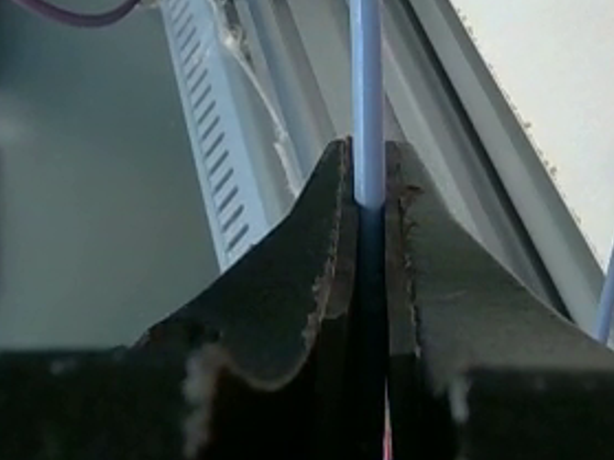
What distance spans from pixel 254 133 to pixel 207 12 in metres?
0.12

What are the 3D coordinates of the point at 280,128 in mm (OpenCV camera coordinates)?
(-11, -47, 414)

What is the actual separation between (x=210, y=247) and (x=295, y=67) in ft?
0.35

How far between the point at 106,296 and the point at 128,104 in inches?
5.30

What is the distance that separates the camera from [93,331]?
1.843 feet

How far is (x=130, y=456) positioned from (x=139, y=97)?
1.878 ft

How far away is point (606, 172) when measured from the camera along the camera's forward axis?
0.25 meters

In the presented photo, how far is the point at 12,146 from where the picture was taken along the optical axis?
2.728 ft

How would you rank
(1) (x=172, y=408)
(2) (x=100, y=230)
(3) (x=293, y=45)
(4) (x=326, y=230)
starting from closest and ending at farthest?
(1) (x=172, y=408) < (4) (x=326, y=230) < (3) (x=293, y=45) < (2) (x=100, y=230)

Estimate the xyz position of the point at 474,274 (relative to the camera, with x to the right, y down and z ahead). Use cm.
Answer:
(1.8, 0.5, 9.1)

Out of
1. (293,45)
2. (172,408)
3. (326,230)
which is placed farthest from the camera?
(293,45)

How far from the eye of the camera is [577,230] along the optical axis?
25.1cm

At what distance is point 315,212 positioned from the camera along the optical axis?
0.376 feet

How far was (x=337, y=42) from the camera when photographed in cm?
38.8

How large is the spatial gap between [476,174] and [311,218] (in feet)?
0.62

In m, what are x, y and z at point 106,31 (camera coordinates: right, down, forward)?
(-0.155, -0.154, 0.687)

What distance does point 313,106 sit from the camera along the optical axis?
15.48 inches

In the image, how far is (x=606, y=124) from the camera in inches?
9.84

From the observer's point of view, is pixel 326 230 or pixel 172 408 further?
pixel 326 230

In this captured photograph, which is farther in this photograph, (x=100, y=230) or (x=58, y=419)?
(x=100, y=230)

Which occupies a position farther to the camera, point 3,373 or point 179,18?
point 179,18

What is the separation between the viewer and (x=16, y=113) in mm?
848

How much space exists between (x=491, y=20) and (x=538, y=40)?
2.7 centimetres
